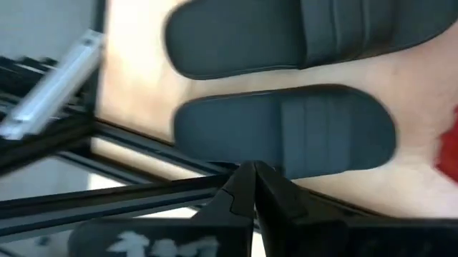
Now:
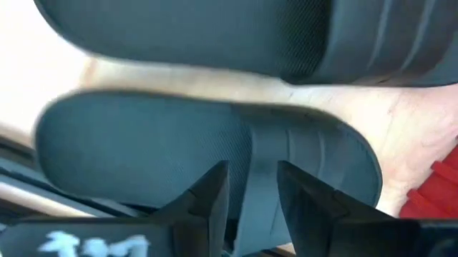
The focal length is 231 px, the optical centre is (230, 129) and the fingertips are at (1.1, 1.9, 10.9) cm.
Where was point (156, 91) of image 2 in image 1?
[229, 93]
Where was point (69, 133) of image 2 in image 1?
[190, 126]
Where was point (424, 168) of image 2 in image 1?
[446, 112]
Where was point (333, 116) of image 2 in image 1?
[343, 85]
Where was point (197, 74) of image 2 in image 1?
[250, 78]
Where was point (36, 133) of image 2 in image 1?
[172, 129]
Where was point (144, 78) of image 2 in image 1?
[221, 87]
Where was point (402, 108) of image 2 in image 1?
[405, 67]
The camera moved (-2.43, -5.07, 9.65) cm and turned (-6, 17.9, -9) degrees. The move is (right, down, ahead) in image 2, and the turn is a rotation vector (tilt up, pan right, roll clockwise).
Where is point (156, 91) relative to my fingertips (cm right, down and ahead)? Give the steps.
Match in image 1: (229, 93)
Lens distortion: small
With the camera's turn undone = (229, 93) rotated by (6, -17.9, 9) degrees = (162, 60)
Parallax in y = 60 - 91 = -31 px
Pixels from centre = 60 - 129 = -69 px
Depth = (focal length × move down - pixels from centre × move ahead) / parallax = (231 × (-5.07) - (-69) × 9.65) / (-31) = (-1171.17 - (-665.85)) / (-31) = -505.32 / (-31) = 16.3 cm
Right of the camera = (x - centre x) × depth / focal length = (156 - 230) × 16.3 / 231 = -5.2 cm
Down from the camera = (y - centre y) × depth / focal length = (91 - 129) × 16.3 / 231 = -2.7 cm
Offset = (right, down, depth) - fingertips = (-5.2, -2.7, 16.3) - (1.1, 1.9, 10.9) = (-6.3, -4.6, 5.4) cm
Would the fingertips close on that exact spot? no
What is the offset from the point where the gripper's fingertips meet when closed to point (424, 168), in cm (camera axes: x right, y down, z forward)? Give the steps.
Match in image 1: (446, 112)
Lens distortion: small
With the camera's turn undone = (446, 112) rotated by (6, -17.9, 9) degrees = (341, 116)
Parallax in x = 341 - 424 = -83 px
Pixels from centre = 341 - 230 = 111 px
Depth = (focal length × move right - pixels from centre × move ahead) / parallax = (231 × (-2.43) - 111 × 9.65) / (-83) = (-561.33 - 1071.15) / (-83) = -1632.48 / (-83) = 19.7 cm
Right of the camera ≈ 16.8 cm
Down from the camera ≈ 3.3 cm
Offset = (right, down, depth) - fingertips = (16.8, 3.3, 19.7) - (1.1, 1.9, 10.9) = (15.7, 1.4, 8.8) cm
Would the fingertips close on that exact spot? no
